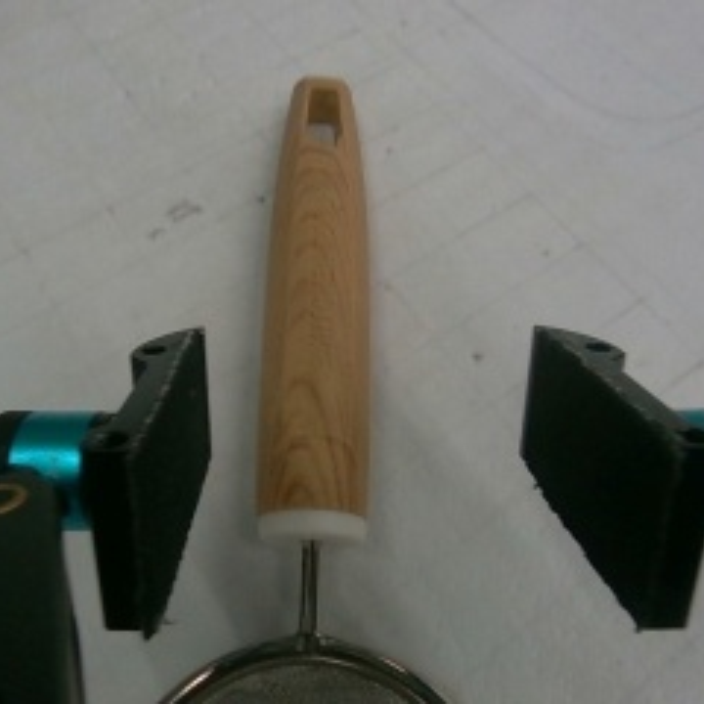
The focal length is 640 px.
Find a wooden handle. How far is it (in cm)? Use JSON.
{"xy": [312, 388], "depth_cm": 12.4}
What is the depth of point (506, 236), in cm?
16.4
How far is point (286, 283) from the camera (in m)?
0.139
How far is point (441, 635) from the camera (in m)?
0.123
